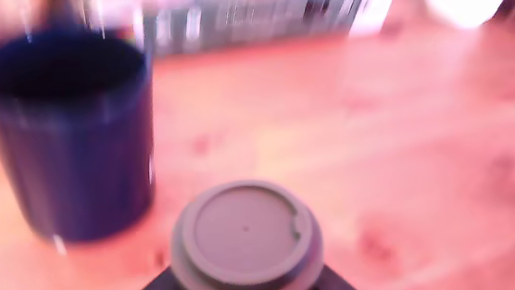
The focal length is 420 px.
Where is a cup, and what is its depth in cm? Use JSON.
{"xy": [69, 133], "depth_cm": 17.7}
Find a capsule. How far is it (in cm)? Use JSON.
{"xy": [247, 250], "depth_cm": 9.2}
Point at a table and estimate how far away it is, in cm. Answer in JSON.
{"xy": [411, 168], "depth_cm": 30.9}
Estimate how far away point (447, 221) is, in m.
0.28
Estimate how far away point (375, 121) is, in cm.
34.3
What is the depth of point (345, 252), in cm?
25.4
